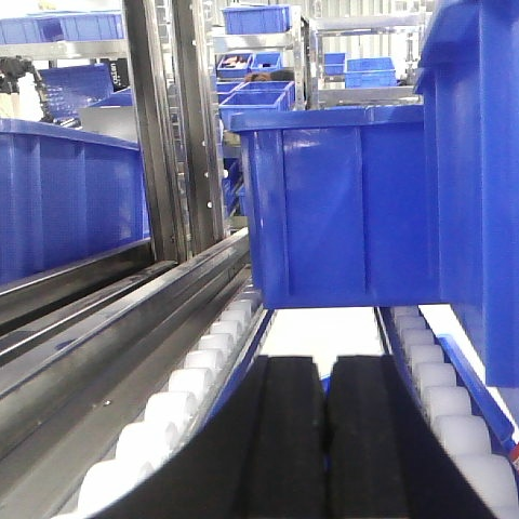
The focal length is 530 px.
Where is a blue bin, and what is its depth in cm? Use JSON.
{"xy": [343, 194], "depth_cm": 45.5}
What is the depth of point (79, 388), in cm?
35.2
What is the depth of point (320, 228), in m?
0.469
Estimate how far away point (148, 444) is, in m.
0.308
